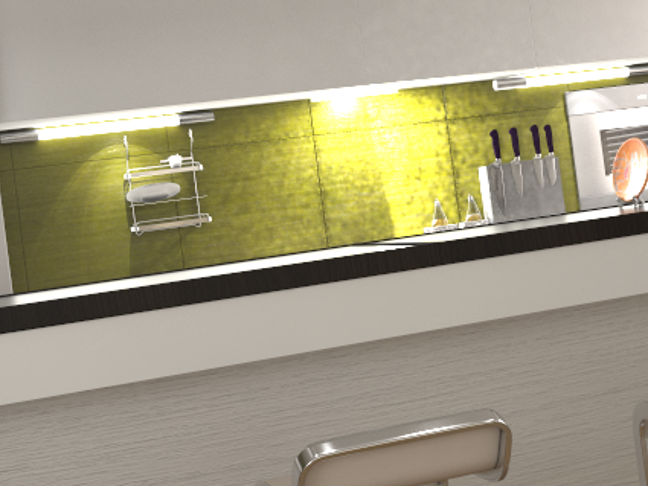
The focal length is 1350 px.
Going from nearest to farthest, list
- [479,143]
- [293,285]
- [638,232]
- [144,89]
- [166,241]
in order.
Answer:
1. [293,285]
2. [638,232]
3. [144,89]
4. [166,241]
5. [479,143]

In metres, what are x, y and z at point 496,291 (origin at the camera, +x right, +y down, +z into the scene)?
(0.40, 0.11, 3.11)

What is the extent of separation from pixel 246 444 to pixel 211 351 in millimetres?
332

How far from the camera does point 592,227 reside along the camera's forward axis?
10.4 ft

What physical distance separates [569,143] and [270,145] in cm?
118

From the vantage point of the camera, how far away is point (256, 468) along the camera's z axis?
10.4 ft

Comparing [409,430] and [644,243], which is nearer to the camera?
[409,430]

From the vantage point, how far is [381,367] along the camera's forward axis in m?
3.25

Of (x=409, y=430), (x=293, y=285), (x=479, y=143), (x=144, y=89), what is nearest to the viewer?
(x=409, y=430)

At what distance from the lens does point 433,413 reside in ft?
10.8

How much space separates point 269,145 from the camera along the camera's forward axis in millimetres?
4836

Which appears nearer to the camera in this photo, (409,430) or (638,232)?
(409,430)

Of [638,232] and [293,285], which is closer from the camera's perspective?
[293,285]

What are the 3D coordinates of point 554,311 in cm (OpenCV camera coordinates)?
(58, 17, 338)

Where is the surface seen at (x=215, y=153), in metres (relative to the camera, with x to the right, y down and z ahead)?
(-0.38, -0.32, 4.78)

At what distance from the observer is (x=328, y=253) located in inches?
133

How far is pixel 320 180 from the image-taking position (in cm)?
489

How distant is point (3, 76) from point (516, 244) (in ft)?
6.25

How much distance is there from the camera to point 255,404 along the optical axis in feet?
10.4

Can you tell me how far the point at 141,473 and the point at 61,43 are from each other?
1.72 meters

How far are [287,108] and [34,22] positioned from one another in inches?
38.7

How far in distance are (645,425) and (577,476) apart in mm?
462

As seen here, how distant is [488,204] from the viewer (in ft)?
16.2
